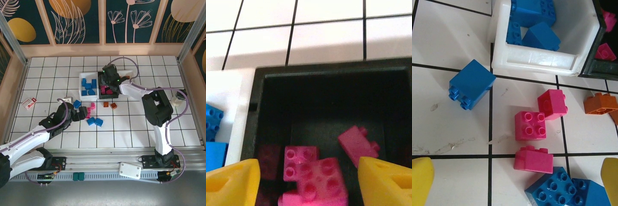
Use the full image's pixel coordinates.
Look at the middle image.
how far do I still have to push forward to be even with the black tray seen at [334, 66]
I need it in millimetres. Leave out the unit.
54
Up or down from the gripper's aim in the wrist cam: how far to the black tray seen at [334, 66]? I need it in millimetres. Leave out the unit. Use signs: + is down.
-42
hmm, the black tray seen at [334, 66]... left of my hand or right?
right
